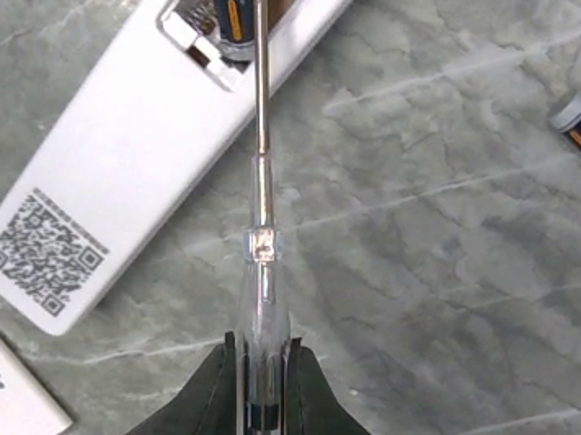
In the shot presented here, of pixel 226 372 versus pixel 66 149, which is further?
pixel 66 149

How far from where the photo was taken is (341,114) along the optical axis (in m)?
0.170

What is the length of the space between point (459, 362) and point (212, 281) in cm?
7.6

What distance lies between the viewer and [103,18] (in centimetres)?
17.3

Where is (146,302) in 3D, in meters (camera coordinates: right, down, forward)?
(-0.045, 0.026, 0.196)

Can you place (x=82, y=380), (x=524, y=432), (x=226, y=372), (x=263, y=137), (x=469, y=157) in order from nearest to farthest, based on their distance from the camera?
(x=226, y=372)
(x=263, y=137)
(x=469, y=157)
(x=524, y=432)
(x=82, y=380)

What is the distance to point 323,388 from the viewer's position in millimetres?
110

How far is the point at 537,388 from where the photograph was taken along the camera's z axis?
18.3cm

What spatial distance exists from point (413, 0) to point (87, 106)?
0.271 feet

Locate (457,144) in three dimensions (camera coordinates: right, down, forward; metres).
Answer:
(0.043, -0.019, 0.167)

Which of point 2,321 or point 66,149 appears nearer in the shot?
point 66,149

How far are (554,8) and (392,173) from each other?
0.054 metres

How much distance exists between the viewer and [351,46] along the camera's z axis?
0.165 metres

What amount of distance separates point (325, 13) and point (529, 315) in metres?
0.098

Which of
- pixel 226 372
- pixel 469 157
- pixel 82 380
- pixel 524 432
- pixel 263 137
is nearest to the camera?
pixel 226 372

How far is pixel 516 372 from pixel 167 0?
0.448ft

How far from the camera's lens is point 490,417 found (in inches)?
7.43

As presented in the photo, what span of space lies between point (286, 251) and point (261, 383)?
5.8 cm

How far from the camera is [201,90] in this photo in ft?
0.501

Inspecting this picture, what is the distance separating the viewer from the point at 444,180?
170mm

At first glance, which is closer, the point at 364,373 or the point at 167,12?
the point at 167,12

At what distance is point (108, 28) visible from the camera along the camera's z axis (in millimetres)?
173

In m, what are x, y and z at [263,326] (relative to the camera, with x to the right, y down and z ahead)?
(-0.006, 0.023, 0.134)
